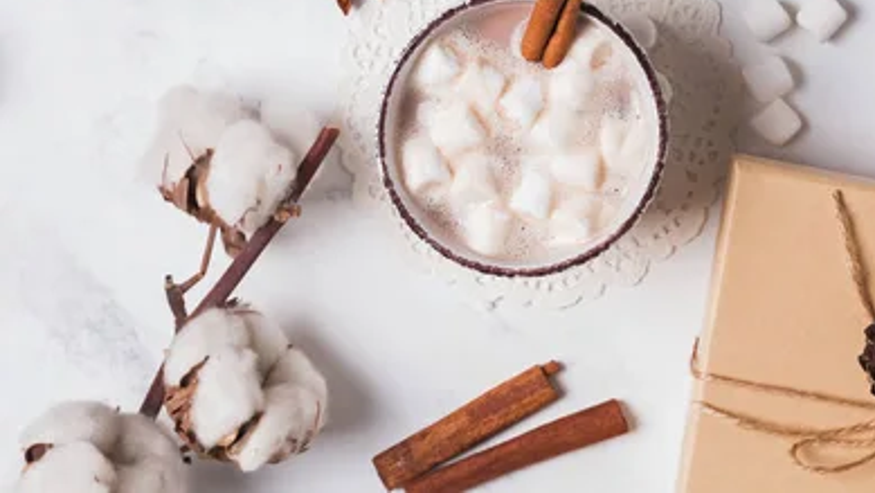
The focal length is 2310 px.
how wide is the hot chocolate drink, more than 32 mm?
=> Yes.
depth of the hot chocolate drink
=> Roughly 688 mm.
How much distance separates the camera from the cinnamon stick at <572, 12>?
=> Roughly 677 mm.
